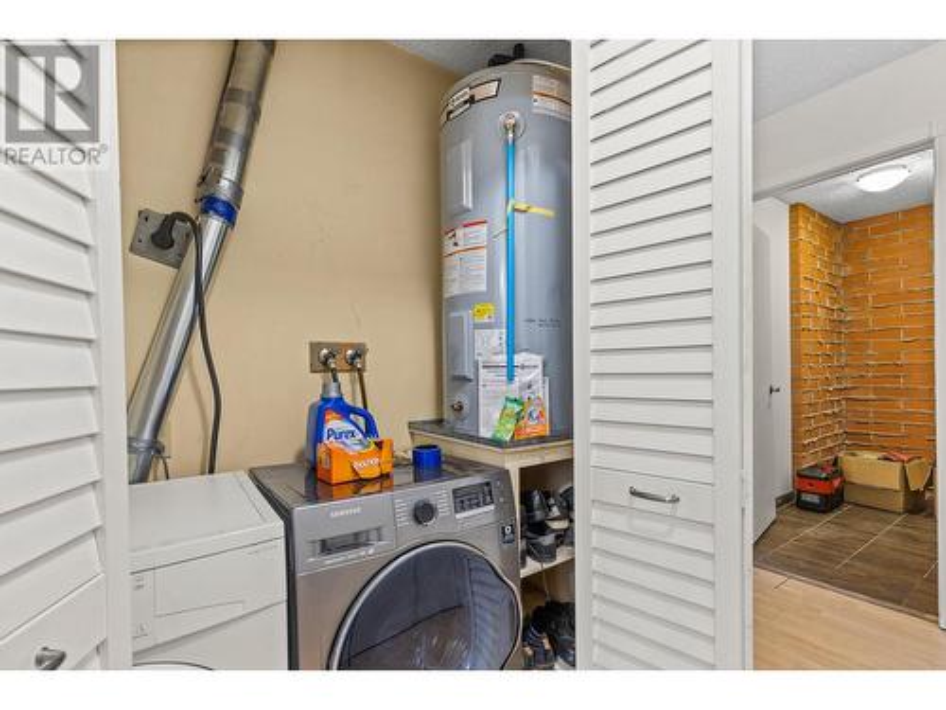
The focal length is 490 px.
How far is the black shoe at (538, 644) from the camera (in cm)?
144.5
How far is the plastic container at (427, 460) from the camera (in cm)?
141.1
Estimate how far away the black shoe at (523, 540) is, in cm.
144.2
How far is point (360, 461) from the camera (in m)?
1.25
